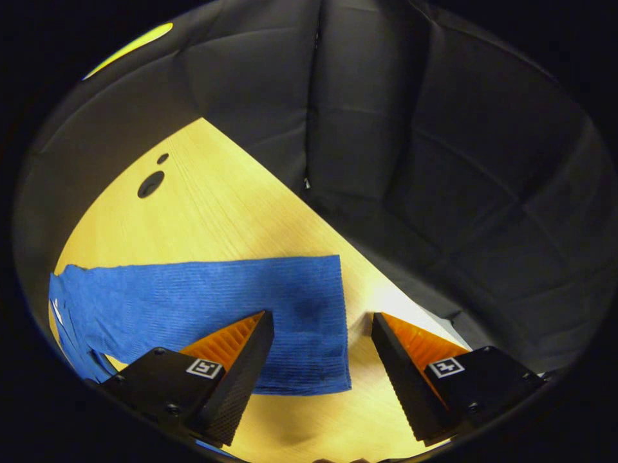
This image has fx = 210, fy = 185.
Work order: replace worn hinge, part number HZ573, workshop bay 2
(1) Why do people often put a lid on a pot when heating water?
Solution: A lid keeps the heat in, so the water boils sooner and uses less energy.
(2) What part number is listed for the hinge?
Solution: HZ573
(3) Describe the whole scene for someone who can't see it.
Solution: A gripper with black and orange fingers is above a light wooden surface, where a blue ribbed cloth is spread out. A large black padded or cushioned surface fills the area beyond the wood, and the wide-angle view is dark around its edges.
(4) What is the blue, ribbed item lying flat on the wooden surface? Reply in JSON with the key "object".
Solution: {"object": "cloth"}
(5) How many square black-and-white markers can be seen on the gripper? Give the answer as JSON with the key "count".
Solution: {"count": 2}
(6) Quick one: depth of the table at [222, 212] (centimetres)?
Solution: 17.8
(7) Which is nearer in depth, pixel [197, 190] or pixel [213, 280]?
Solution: pixel [213, 280]
